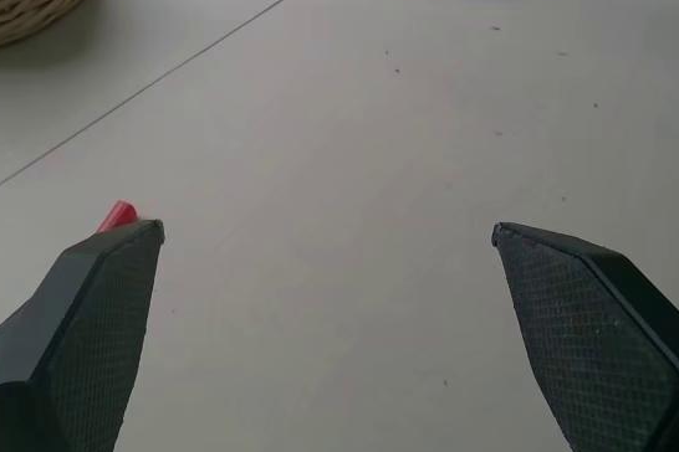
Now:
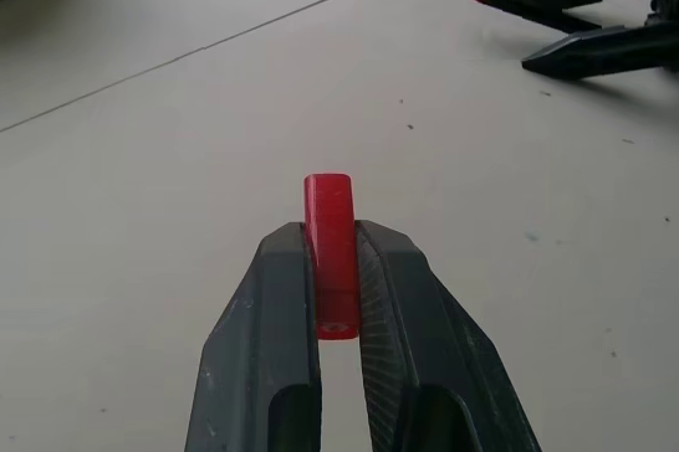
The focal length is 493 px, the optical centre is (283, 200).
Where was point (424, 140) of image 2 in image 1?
[407, 80]
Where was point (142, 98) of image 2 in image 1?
[184, 84]
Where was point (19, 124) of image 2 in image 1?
[96, 119]
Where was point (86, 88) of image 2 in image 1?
[139, 84]
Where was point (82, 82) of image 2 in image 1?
[134, 80]
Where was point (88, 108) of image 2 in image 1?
[145, 98]
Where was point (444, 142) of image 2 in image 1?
[422, 78]
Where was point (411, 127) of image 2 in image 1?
[395, 71]
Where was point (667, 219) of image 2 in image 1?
[596, 107]
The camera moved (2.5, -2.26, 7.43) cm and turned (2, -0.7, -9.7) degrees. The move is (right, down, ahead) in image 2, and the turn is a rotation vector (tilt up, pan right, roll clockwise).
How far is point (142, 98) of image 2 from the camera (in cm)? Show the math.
Match in image 1: (184, 84)
Lens distortion: small
Without the rotation = (184, 84) rotated by (-2, 0.7, 9.7) degrees = (210, 88)
Disparity in x = 210 - 142 = 68 px
Pixels from centre = 210 - 283 = -73 px
Depth = (focal length * move right - pixels from centre * move ahead) / disparity = (493 * 2.5 - (-73) * 7.43) / 68 = (1232.5 - (-542.39)) / 68 = 1774.89 / 68 = 26.1 cm
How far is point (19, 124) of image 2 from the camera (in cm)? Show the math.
Match in image 1: (96, 119)
Lens distortion: small
Without the rotation = (96, 119) rotated by (-2, 0.7, 9.7) degrees = (119, 107)
Disparity in x = 119 - 19 = 100 px
Pixels from centre = 119 - 283 = -164 px
Depth = (focal length * move right - pixels from centre * move ahead) / disparity = (493 * 2.5 - (-164) * 7.43) / 100 = (1232.5 - (-1218.52)) / 100 = 2451.02 / 100 = 24.5 cm
